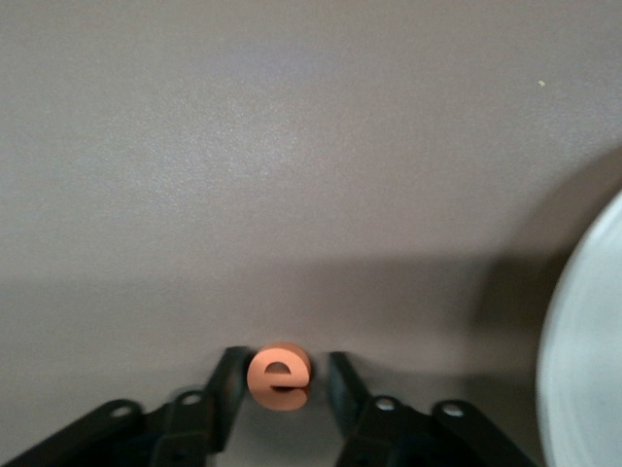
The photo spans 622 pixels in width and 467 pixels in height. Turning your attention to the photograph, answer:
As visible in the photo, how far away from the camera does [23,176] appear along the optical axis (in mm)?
165

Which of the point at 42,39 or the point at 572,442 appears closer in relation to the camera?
the point at 572,442

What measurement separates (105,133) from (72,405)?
4.77 inches

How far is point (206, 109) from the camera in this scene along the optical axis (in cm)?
15.6

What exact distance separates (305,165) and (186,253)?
6.2 cm

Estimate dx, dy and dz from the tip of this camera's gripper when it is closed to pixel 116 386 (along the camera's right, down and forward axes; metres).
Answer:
(-0.076, 0.007, 0.000)

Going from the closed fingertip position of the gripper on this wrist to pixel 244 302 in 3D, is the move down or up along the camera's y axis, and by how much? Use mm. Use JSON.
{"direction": "up", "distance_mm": 32}

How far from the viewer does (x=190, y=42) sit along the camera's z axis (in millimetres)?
156

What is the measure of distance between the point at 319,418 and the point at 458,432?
0.070 meters

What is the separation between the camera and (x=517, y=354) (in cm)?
14.5

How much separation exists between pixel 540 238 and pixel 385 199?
0.200 feet

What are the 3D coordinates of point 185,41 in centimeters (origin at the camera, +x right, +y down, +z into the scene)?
(-5.4, -8.1, 15.6)

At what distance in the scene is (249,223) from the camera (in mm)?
156

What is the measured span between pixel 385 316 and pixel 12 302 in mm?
165

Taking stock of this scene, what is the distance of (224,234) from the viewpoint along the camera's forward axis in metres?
0.157

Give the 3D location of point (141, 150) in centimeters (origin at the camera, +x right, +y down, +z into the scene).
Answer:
(-7.3, -3.6, 15.9)

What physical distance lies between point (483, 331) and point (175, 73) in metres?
0.164

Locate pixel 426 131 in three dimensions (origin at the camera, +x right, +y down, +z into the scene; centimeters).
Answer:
(4.4, -4.1, 14.7)

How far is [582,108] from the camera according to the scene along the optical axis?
5.56 inches

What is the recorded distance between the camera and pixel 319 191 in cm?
15.2

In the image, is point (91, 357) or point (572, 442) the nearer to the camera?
point (572, 442)

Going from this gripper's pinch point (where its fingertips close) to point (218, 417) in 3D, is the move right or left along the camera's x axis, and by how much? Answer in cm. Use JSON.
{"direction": "left", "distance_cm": 2.0}

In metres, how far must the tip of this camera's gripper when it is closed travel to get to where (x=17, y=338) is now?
0.123

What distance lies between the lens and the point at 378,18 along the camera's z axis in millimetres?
148
